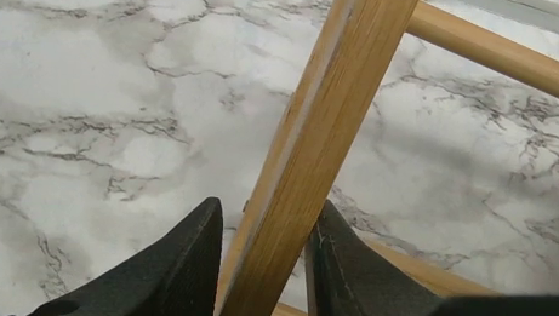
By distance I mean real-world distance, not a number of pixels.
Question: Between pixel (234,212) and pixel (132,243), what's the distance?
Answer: Approx. 0.059 m

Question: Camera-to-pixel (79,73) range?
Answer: Approx. 0.319 m

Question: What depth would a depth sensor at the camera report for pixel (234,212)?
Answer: Approx. 0.308 m

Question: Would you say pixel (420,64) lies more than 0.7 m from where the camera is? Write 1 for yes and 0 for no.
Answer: 0

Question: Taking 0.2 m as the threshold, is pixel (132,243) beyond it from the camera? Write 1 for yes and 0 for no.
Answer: 1

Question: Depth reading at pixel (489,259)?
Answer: Approx. 0.328 m

